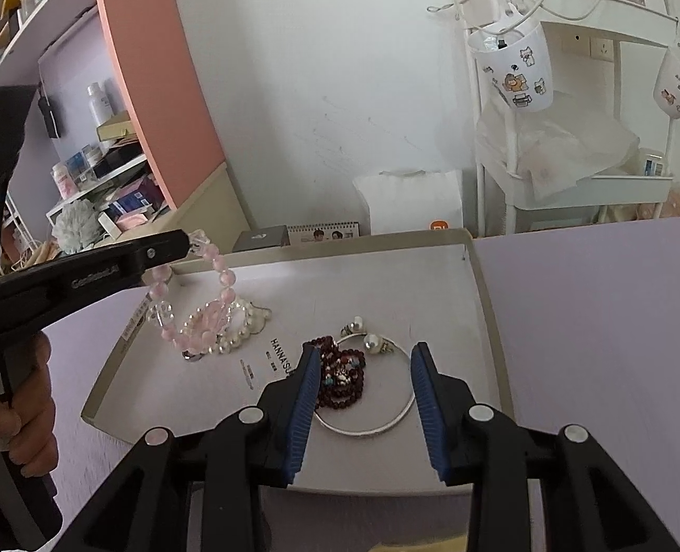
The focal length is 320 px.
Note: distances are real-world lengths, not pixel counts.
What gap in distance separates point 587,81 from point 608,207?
347mm

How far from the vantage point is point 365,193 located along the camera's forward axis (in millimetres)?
723

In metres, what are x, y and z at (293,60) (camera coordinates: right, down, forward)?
(-0.107, -0.452, 0.568)

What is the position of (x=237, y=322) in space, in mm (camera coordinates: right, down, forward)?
(-84, 38, 255)

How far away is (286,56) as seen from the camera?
562 mm

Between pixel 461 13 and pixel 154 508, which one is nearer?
pixel 154 508

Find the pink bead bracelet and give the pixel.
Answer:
(198, 299)

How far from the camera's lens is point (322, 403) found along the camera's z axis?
18.2cm

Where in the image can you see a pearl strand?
(238, 336)

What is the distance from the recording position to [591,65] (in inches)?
17.75

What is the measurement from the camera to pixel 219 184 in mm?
691

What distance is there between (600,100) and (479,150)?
0.39 meters

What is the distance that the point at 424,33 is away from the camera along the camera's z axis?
49.9 cm

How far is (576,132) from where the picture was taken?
1.053 feet

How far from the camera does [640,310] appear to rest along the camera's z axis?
159 mm

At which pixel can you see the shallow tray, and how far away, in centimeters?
(481, 301), 19.4 centimeters

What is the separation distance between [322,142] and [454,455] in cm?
71.8

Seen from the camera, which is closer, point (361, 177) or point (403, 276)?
point (403, 276)

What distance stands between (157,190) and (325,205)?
16.21 inches

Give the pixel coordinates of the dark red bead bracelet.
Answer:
(345, 378)

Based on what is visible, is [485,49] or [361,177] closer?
[485,49]
